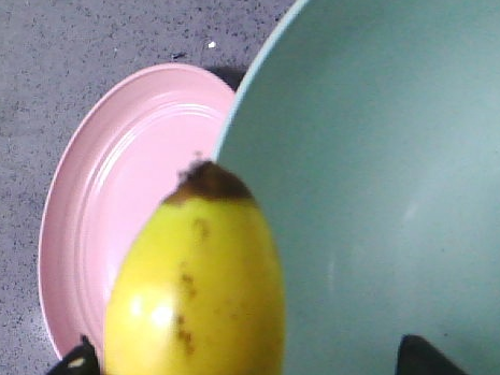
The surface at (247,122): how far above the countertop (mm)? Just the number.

82

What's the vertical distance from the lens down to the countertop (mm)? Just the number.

220

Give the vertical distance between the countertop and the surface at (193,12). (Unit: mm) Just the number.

0

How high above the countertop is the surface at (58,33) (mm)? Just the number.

0

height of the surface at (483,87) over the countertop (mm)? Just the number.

32

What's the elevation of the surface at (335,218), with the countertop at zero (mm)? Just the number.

34

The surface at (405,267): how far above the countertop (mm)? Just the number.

16

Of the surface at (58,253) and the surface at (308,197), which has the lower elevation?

surface at (58,253)

